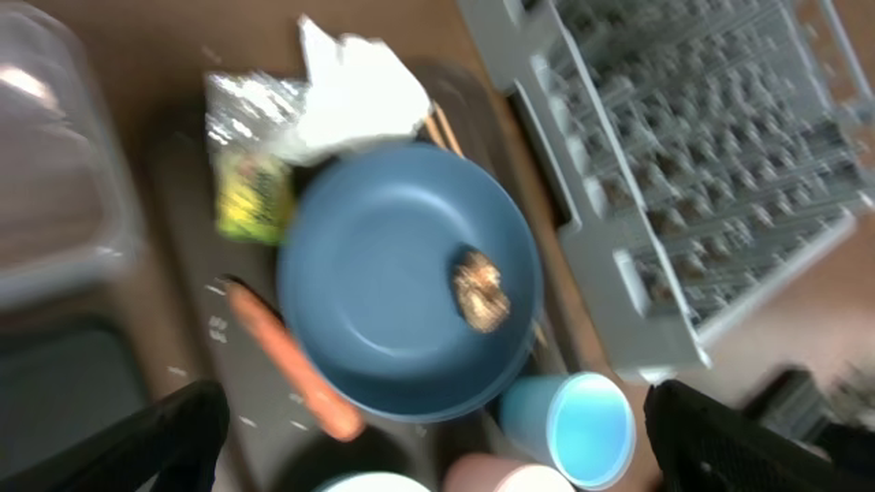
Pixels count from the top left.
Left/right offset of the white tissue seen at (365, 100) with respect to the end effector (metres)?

0.060 metres to the left

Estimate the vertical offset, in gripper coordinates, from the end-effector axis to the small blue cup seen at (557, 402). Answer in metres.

0.176 metres down

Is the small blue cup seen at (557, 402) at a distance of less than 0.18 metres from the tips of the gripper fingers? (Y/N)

N

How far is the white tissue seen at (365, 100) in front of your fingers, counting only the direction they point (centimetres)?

~29.7 centimetres

